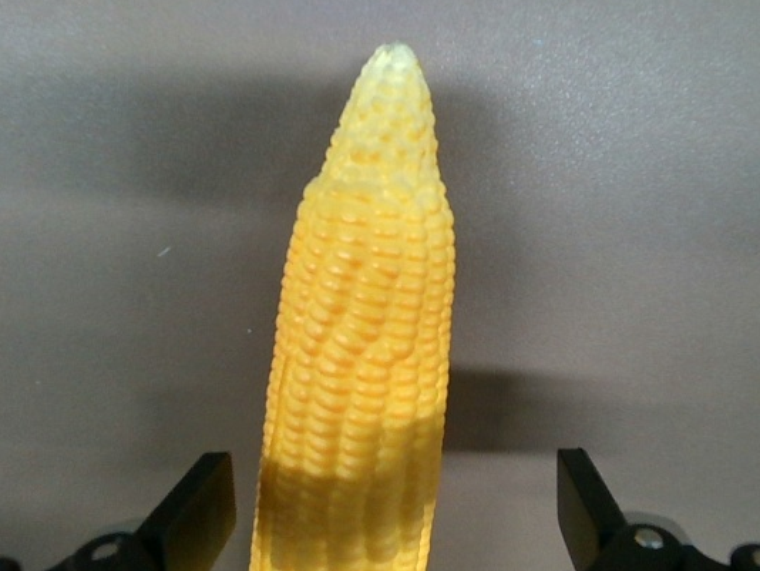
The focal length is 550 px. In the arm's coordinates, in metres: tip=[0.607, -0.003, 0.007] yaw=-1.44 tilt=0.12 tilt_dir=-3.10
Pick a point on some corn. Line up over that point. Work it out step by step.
Corn: pixel (355, 405)
Where the gripper would land: (397, 459)
Offset right in the picture: about -0.005 m
Offset up in the picture: about 0.038 m
Picture right, in the arm's axes = (cos(yaw), sin(yaw)) = (cos(-1.44), sin(-1.44)) = (0.130, -0.991)
Picture up, in the arm's axes = (-sin(yaw), cos(yaw)) = (0.991, 0.130)
Move = offset right * picture right + offset up * picture up = -0.005 * (0.130, -0.991) + 0.038 * (0.991, 0.130) = (0.037, 0.010) m
New position = tip + move = (0.607, -0.003) + (0.037, 0.010) = (0.644, 0.007) m
Length of the move = sqrt(0.037^2 + 0.010^2) = 0.038 m
Lined up before the move (within 0.02 m)? 0.038 >= 0.02, so no
